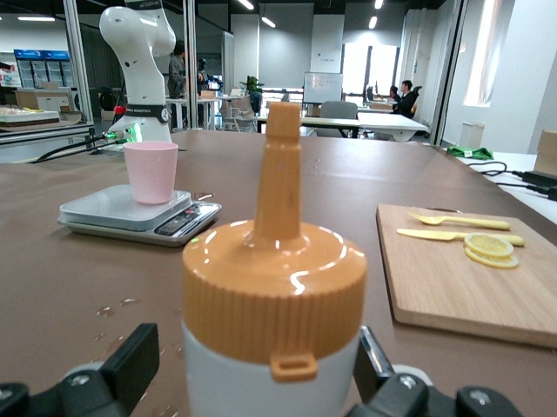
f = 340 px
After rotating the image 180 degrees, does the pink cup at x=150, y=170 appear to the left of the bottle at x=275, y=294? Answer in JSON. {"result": "no"}
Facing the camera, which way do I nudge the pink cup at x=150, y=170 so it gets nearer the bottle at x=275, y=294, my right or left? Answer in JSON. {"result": "left"}
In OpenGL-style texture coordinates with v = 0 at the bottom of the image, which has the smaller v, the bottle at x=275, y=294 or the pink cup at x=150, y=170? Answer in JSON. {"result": "the bottle"}
